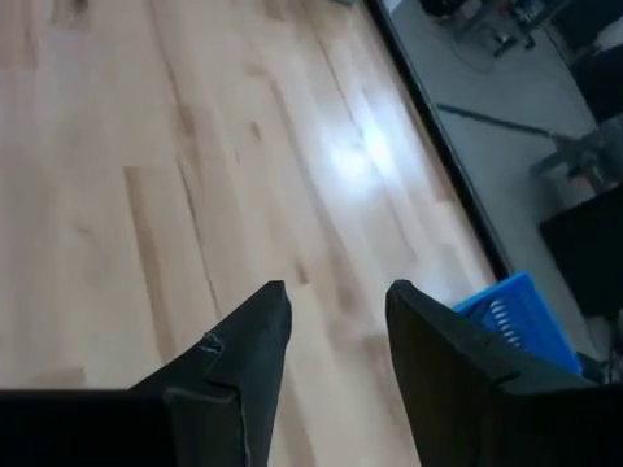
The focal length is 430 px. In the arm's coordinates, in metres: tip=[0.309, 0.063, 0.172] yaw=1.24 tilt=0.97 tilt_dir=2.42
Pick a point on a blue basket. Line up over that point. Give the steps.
Blue basket: at (509, 309)
Going straight down, the gripper lands at: (166, 393)
Offset right in the image ≈ 0.346 m
Offset up in the image ≈ 0.109 m
Image right, in the arm's axes = (cos(yaw), sin(yaw)) = (cos(1.24), sin(1.24)) = (0.325, 0.946)
Image up, in the arm's axes = (-sin(yaw), cos(yaw)) = (-0.946, 0.325)
Move = offset right * image right + offset up * image up = 0.346 * (0.325, 0.946) + 0.109 * (-0.946, 0.325) = (0.009, 0.363) m
Target = tip + move = (0.309, 0.063) + (0.009, 0.363) = (0.318, 0.426) m
Length of the move = sqrt(0.009^2 + 0.363^2) = 0.363 m
Lined up before the move (within 0.02 m)? 0.363 >= 0.02, so no
